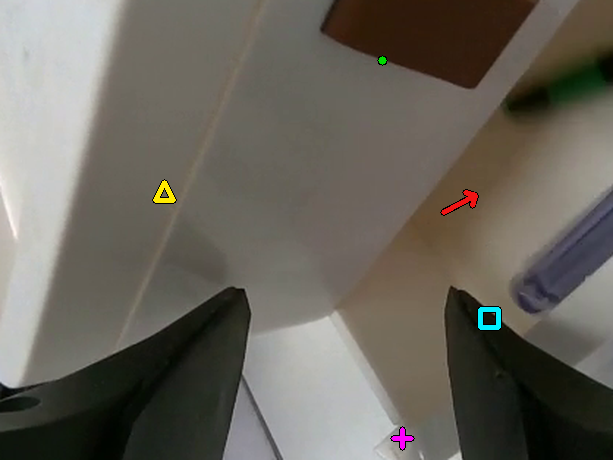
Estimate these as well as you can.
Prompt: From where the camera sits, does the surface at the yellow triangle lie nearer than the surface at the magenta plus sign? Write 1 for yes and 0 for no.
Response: 1

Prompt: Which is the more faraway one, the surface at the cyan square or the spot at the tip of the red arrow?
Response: The spot at the tip of the red arrow

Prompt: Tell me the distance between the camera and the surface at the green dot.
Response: Around 10.8 cm

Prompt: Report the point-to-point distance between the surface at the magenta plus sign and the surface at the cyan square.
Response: Around 8.0 cm

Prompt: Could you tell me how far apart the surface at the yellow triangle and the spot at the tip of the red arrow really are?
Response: Around 16.2 cm

